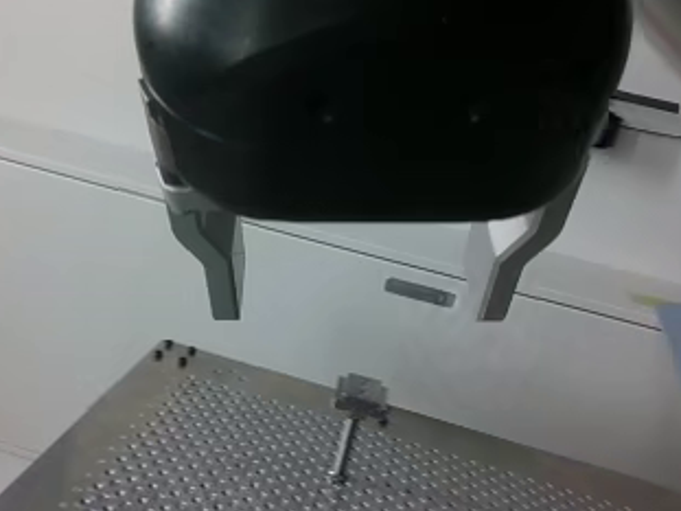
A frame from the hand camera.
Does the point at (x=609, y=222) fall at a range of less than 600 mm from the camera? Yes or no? no
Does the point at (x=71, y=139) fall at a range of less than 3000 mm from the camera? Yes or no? yes
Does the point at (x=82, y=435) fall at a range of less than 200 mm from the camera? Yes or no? no
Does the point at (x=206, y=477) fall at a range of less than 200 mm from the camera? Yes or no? no
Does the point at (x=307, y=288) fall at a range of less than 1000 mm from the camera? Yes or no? no
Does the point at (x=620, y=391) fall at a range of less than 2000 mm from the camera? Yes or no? yes
